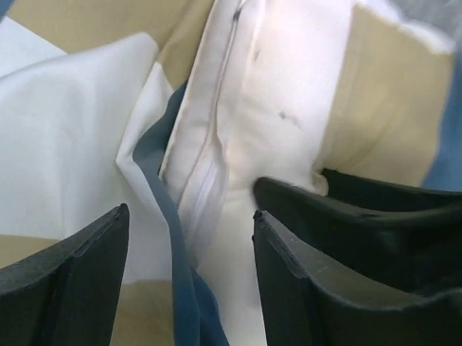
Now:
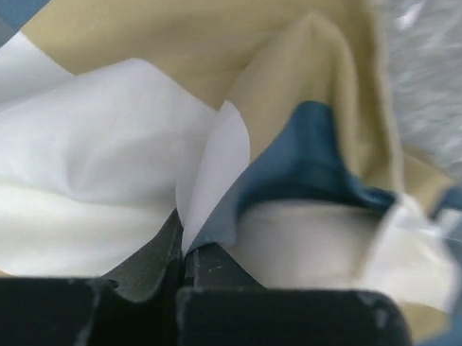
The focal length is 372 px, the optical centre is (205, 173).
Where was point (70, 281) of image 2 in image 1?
on the gripper
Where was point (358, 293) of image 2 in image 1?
on the gripper
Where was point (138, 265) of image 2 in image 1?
on the gripper
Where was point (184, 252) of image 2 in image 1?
on the gripper
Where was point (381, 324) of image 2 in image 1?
on the gripper
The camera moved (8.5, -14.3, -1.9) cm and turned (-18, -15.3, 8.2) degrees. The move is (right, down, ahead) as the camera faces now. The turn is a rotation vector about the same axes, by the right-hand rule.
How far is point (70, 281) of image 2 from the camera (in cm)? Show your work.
Same point in image 1: it moves with the camera, so can't triangulate
Depth by eye ≈ 3.4 cm
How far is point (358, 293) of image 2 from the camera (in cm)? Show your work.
Same point in image 1: it moves with the camera, so can't triangulate
Depth by eye ≈ 3.4 cm
